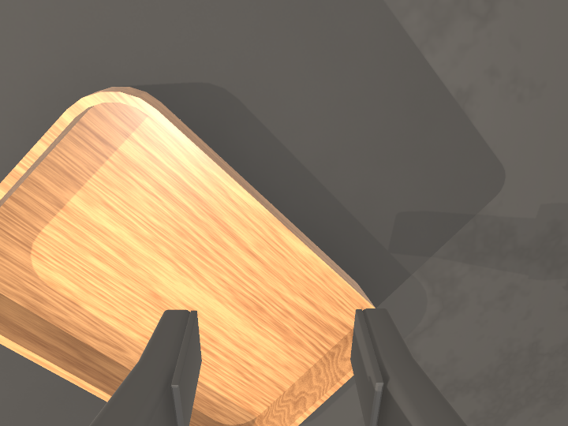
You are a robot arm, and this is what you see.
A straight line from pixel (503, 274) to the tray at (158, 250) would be 174 mm long.
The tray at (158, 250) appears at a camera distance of 175 mm.
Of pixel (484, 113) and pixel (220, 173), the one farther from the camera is pixel (484, 113).
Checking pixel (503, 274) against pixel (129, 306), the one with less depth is pixel (129, 306).
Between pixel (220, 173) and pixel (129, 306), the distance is 76 mm.
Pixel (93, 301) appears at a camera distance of 177 mm.
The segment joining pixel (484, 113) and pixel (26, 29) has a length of 181 mm.
